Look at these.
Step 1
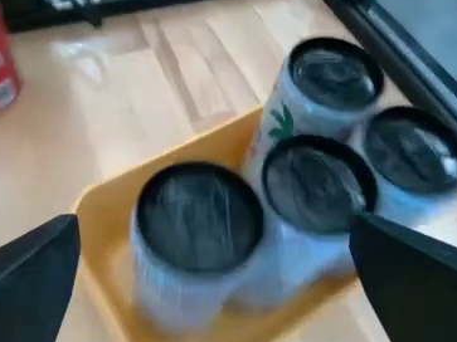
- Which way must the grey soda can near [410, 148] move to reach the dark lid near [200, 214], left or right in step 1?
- Left.
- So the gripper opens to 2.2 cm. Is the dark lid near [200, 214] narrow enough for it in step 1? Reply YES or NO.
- NO.
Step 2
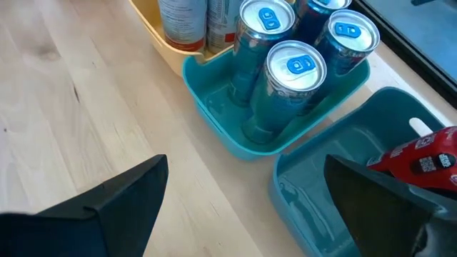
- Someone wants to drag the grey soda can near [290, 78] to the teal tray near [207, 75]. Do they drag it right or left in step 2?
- Left.
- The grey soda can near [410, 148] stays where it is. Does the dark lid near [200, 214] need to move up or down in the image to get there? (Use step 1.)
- Up.
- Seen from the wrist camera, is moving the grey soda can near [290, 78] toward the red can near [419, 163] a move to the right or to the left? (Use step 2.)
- Right.
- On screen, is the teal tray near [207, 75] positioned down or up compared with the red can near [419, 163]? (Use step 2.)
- Up.
